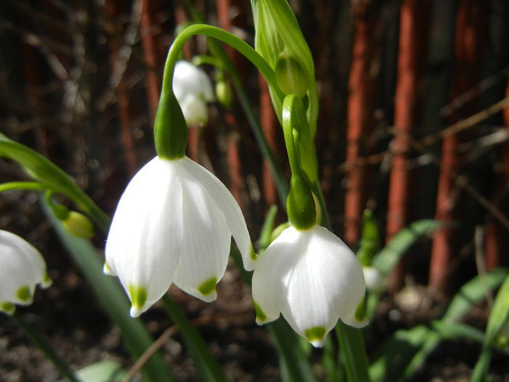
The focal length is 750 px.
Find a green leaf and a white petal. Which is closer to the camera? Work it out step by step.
Green leaf: at (111, 300), depth ≈ 15.7 cm
White petal: at (147, 231), depth ≈ 9.0 cm
Comparison: 9.0 < 15.7
Answer: white petal
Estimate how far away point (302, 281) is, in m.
0.09
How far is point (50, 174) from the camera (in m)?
0.12
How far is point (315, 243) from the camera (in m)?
0.10
